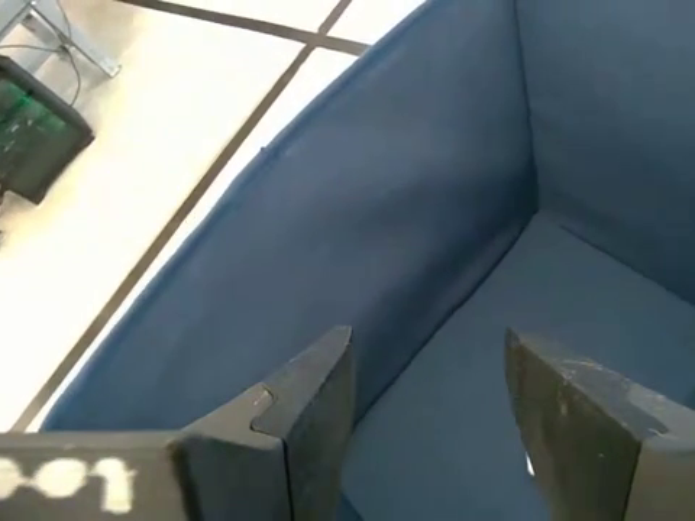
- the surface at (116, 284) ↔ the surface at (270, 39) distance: 1.31 meters
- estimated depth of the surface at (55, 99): 2.37 meters
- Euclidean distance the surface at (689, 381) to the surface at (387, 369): 0.25 meters
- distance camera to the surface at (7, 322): 2.08 meters
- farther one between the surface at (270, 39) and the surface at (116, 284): The surface at (270, 39)
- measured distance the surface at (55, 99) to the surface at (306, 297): 2.57 meters
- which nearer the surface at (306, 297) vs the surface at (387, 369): The surface at (306, 297)
